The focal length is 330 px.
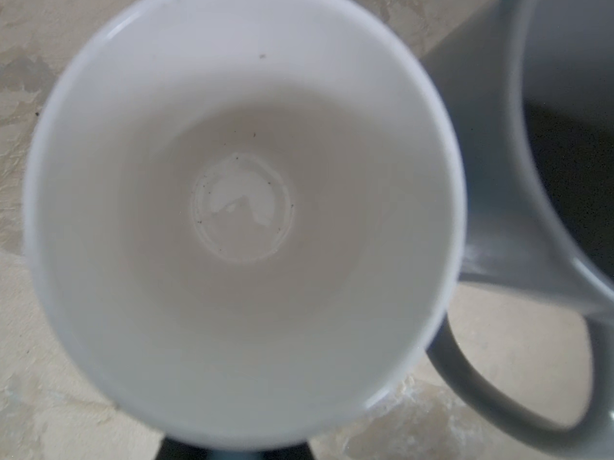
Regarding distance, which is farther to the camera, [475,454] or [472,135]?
[475,454]

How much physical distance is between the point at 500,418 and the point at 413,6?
188 mm

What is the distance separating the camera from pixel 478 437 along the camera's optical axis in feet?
0.657

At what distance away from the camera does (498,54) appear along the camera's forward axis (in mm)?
67

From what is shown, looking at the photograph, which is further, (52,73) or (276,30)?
(52,73)

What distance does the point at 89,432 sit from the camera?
14.4cm

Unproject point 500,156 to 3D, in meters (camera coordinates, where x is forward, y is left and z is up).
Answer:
(0.069, -0.035, 0.013)

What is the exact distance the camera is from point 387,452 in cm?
18.6

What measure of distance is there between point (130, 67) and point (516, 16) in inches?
2.91

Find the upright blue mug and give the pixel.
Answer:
(242,207)

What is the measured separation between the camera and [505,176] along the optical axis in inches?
2.74

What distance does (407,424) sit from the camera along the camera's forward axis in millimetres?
189

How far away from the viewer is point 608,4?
9.2 centimetres

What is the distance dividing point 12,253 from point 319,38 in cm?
16.5

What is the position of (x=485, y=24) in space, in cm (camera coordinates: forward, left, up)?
(7.3, -3.6, 4.0)

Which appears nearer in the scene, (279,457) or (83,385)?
(279,457)

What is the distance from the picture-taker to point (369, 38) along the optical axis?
6.2 centimetres

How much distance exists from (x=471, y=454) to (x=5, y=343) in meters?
0.237
